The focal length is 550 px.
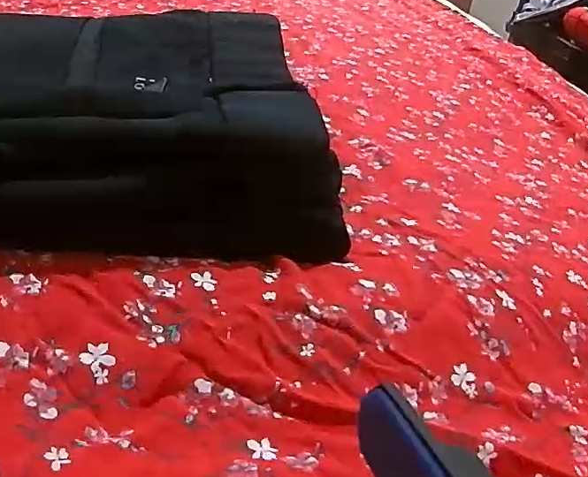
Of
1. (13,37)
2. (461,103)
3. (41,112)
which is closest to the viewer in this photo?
(41,112)

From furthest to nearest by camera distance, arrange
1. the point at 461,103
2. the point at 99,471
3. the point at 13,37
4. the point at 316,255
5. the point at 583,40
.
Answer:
the point at 583,40 → the point at 461,103 → the point at 13,37 → the point at 316,255 → the point at 99,471

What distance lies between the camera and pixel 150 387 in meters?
0.158

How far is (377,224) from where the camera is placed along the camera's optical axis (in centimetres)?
25.3

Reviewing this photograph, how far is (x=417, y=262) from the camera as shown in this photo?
0.230m

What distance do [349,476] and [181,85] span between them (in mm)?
184

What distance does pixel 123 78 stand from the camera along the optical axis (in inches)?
9.90

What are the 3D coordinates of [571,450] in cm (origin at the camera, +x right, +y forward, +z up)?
(11.1, 17.8, -7.6)

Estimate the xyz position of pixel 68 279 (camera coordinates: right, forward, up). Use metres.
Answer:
(-0.076, 0.174, -0.014)

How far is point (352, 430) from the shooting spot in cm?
16.6

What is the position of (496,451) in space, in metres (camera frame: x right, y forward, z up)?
(0.073, 0.168, -0.070)

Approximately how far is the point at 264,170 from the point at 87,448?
117 millimetres

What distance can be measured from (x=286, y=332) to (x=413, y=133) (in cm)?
25.8

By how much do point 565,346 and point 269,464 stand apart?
152 millimetres

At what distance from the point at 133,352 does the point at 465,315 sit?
0.424 ft

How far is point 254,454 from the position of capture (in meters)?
0.149

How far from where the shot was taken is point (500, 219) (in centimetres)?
29.6

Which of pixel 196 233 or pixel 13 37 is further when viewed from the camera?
pixel 13 37

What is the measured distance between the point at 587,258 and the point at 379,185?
131 millimetres

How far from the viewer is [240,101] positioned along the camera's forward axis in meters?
0.218

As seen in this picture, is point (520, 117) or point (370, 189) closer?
point (370, 189)

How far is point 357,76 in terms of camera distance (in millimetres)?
477

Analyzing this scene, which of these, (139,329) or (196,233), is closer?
(139,329)
